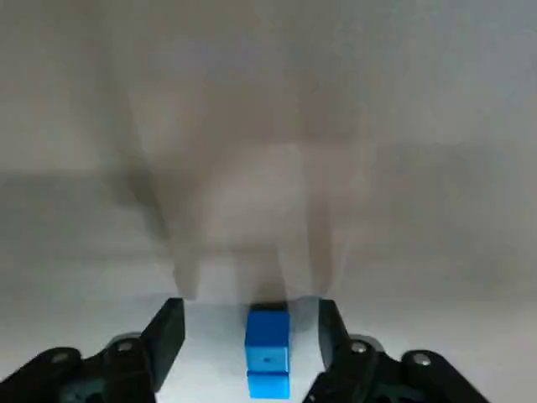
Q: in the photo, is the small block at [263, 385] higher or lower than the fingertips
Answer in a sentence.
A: The small block at [263, 385] is lower in the photo.
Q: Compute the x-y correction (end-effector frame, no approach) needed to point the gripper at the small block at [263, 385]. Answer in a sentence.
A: The offset is 0.6 cm right and 2.8 cm down.
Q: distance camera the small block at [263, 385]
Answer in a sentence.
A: I'd estimate 14.5 cm.
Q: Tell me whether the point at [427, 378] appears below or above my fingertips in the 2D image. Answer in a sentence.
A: In the 2D image, the point at [427, 378] is below the fingertips.
